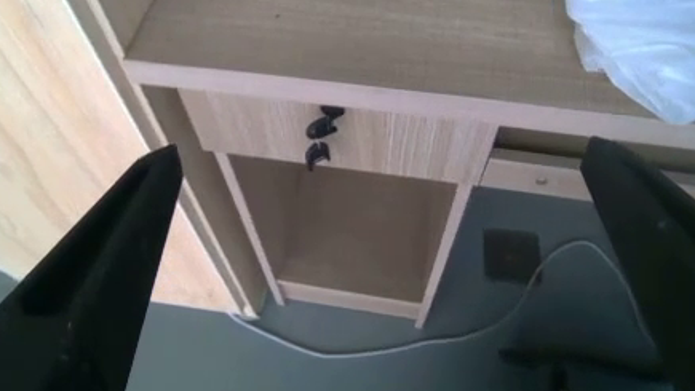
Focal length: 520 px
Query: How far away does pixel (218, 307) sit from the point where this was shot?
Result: 925 millimetres
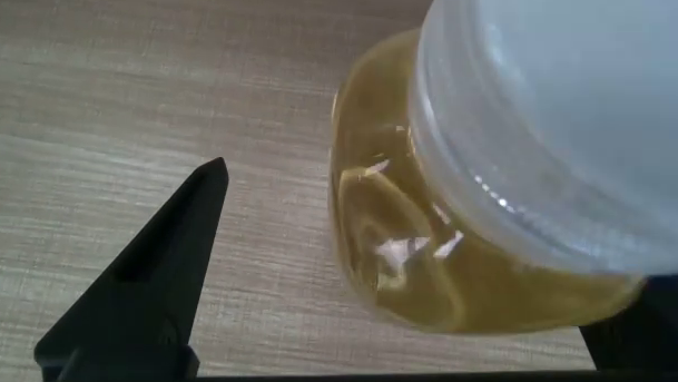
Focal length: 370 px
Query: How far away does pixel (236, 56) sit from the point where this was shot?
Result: 234 millimetres
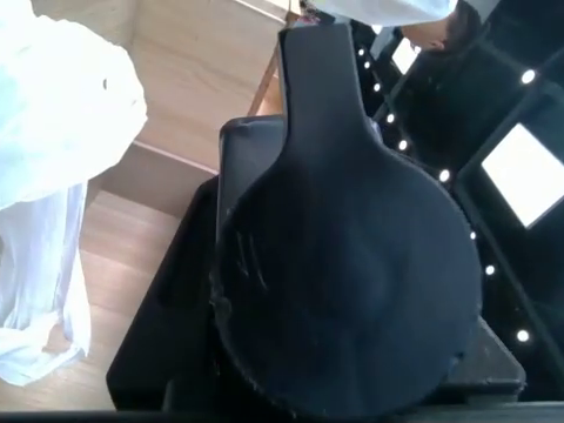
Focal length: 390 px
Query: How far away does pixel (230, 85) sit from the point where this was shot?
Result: 709 millimetres
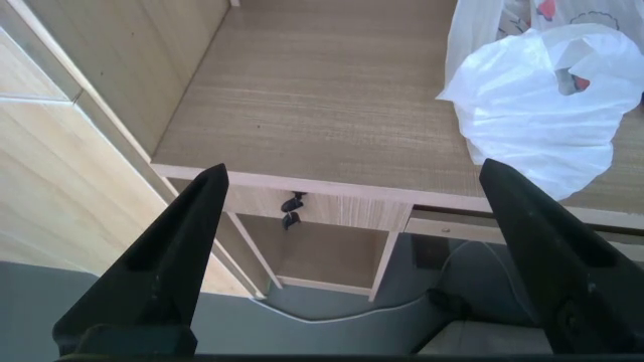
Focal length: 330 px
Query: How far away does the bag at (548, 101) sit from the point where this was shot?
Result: 279 millimetres
